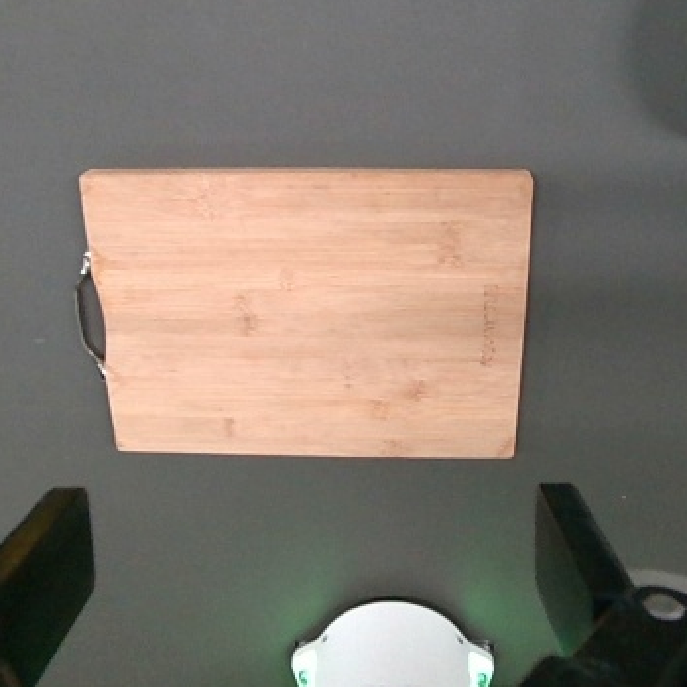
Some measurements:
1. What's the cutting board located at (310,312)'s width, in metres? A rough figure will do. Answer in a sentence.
The cutting board located at (310,312) is roughly 0.33 m across.
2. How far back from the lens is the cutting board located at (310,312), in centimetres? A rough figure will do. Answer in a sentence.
From the lens, the cutting board located at (310,312) is about 59 cm away.
